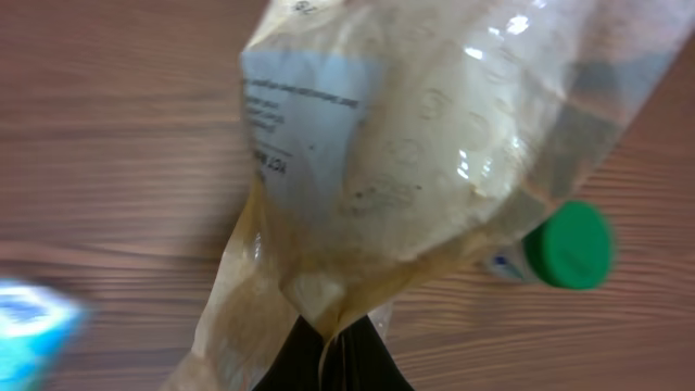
### The point at (151,319) — depth?
The point at (151,319) sits about 10.2in away.

### What is the distance between the camera and the point at (589,198)?
Around 13.8in.

### What's the depth of the point at (604,313) in this frame?
It's 13.4in away.

### Report the depth value at the point at (299,363).
Roughly 2.5in.

